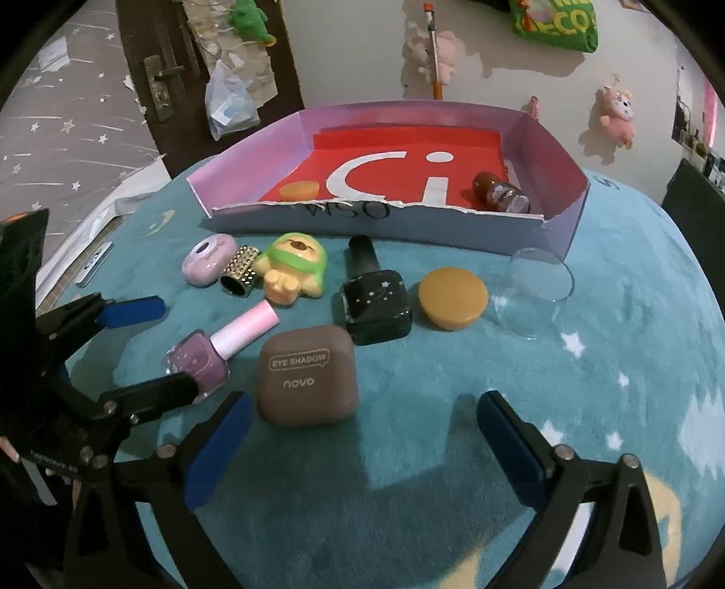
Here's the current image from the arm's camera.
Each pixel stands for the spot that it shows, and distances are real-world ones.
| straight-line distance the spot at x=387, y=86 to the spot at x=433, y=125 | 95.9 centimeters |
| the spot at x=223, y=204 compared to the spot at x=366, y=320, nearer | The spot at x=366, y=320 |
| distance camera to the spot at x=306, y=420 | 11.1 centimeters |
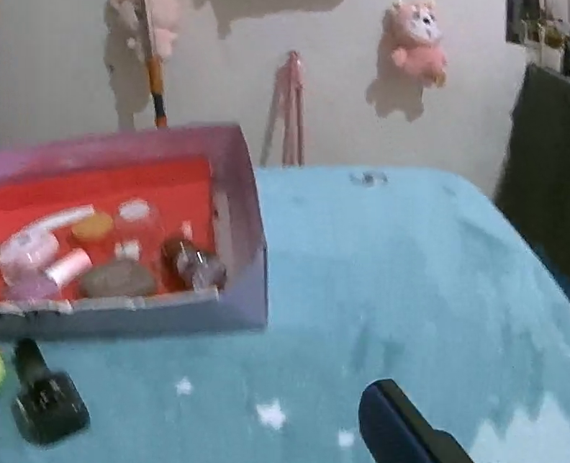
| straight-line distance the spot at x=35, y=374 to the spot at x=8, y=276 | 13.2 centimeters |
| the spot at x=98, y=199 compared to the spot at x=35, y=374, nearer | The spot at x=35, y=374 |
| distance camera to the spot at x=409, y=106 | 129.7 centimeters |
